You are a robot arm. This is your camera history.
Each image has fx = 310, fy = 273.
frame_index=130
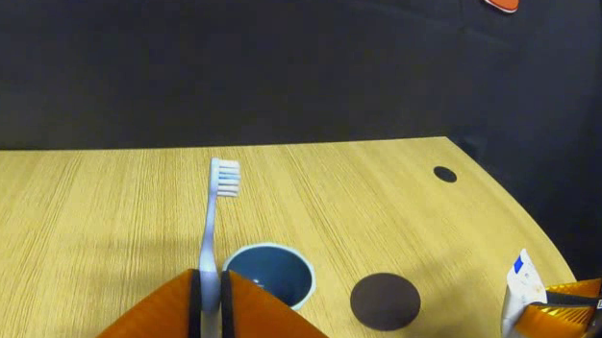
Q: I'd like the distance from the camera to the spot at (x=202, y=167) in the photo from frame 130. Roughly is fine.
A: 477 millimeters
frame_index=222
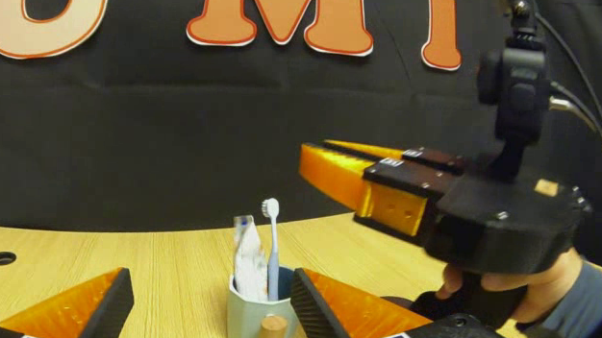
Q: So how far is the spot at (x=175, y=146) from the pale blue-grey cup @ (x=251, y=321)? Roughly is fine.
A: 369 millimeters
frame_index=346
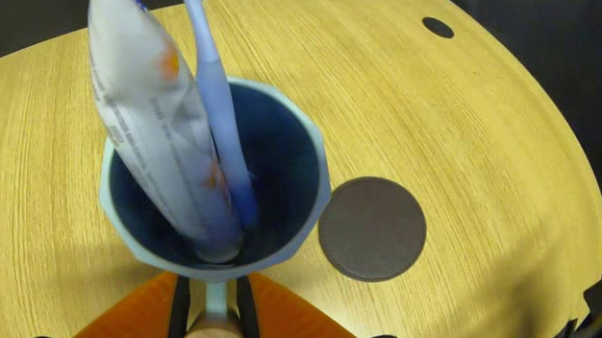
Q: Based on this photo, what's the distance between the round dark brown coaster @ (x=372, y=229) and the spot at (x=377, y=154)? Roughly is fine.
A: 87 millimeters
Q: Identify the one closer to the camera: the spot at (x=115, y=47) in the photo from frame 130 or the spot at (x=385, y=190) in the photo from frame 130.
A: the spot at (x=115, y=47) in the photo from frame 130
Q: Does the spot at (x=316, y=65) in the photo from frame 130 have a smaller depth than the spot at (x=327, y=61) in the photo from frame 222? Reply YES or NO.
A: YES
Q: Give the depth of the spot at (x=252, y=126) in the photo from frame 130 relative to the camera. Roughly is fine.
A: 507 millimeters
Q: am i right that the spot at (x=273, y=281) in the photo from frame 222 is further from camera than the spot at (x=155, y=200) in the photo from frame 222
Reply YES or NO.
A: NO
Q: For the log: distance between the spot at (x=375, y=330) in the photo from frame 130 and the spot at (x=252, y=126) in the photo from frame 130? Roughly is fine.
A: 394 millimeters
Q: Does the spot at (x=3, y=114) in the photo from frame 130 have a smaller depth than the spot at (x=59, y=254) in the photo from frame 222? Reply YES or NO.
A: YES
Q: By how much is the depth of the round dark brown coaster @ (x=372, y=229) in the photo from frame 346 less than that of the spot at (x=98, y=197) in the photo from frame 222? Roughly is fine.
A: 222 millimeters
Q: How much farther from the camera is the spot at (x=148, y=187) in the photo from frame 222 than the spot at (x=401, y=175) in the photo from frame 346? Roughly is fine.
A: 218 millimeters
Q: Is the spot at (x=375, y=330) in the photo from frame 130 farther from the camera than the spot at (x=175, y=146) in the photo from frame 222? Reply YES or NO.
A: NO
